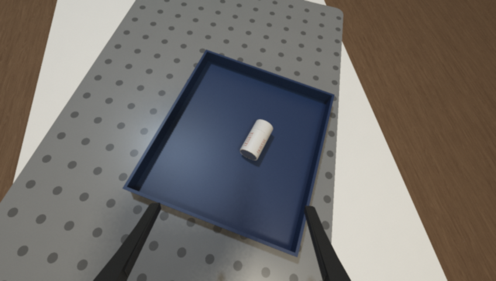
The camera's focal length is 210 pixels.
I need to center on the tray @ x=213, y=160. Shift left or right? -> left
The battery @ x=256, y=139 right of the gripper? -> yep
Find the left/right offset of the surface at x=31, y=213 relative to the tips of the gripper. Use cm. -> left 23.8 centimeters
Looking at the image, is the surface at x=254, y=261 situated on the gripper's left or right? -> right
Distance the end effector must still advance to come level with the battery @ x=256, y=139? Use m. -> 0.146 meters
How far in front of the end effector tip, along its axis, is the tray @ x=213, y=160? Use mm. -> 141 millimeters
